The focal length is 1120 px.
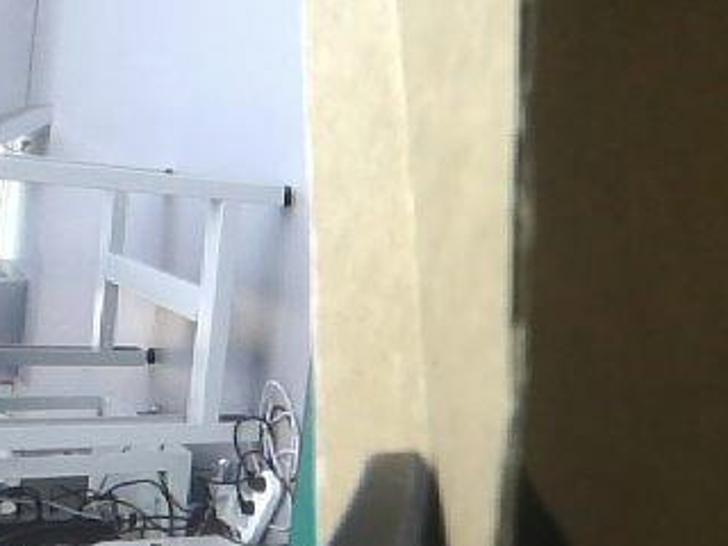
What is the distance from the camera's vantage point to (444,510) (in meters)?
0.103

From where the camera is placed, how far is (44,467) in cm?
269.8

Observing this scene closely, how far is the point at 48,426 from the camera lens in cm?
269.5

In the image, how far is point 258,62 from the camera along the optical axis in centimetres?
270.1

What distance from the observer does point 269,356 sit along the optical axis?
2.626 meters

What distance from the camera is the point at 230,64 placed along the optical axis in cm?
284.0

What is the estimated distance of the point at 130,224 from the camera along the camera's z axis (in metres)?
3.275
